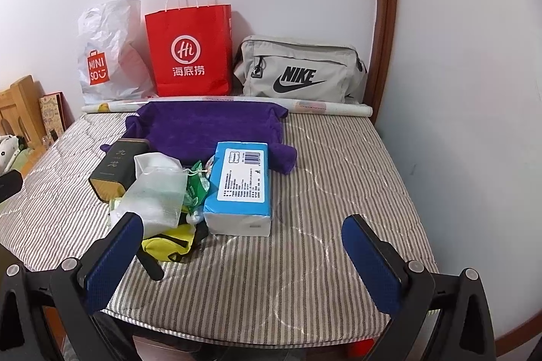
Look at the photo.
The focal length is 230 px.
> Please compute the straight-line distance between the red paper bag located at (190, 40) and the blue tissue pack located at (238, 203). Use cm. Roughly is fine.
48 cm
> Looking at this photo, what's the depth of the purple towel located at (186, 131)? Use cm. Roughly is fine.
55 cm
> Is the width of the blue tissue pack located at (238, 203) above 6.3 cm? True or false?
true
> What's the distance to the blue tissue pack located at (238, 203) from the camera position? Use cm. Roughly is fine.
30 cm
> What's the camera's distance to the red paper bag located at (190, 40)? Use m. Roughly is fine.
0.59 m
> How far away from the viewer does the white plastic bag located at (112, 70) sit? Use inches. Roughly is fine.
23 in
